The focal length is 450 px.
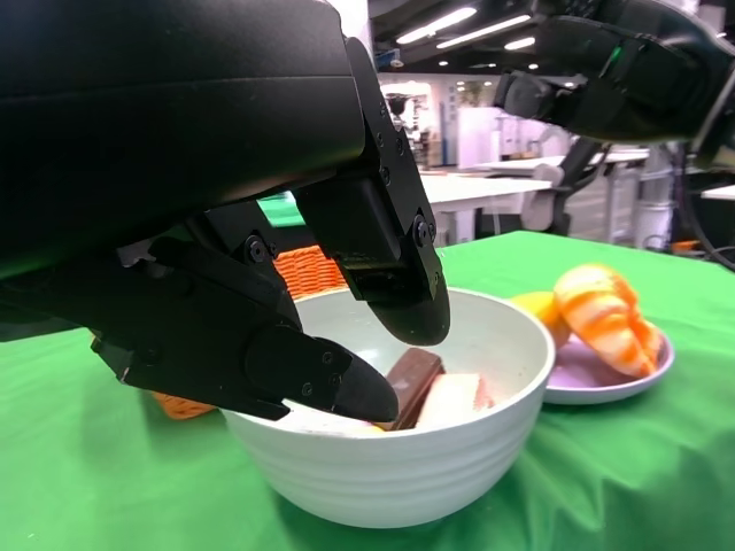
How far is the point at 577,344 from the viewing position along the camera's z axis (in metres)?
0.44

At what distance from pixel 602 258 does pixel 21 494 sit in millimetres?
750

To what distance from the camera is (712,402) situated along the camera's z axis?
13.57 inches

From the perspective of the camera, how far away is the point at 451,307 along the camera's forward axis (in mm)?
349

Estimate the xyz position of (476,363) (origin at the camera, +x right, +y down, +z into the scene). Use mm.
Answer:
(73, 63, 326)

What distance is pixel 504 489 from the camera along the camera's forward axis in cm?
27.3

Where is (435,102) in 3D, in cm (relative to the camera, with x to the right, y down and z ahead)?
(78.2, -225.0, 579.7)

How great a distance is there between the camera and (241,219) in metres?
0.14

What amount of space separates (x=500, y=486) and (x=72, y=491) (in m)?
0.28

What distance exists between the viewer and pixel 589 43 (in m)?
0.26

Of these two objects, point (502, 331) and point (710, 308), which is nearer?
point (502, 331)

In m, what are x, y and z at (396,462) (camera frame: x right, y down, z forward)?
(0.009, 0.077, 0.186)

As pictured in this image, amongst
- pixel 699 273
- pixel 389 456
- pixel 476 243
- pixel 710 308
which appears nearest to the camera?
pixel 389 456

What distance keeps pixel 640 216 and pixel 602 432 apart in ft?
8.26

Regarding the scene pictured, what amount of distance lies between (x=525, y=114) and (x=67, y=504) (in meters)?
0.39

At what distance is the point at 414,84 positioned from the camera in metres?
5.67

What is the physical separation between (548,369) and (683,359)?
263mm

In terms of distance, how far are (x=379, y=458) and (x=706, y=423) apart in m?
0.28

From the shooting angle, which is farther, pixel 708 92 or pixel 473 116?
pixel 473 116

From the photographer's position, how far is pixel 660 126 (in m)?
0.28

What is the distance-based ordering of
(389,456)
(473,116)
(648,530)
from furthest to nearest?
(473,116), (648,530), (389,456)

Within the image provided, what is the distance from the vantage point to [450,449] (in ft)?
0.62

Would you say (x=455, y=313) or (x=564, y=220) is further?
(x=564, y=220)
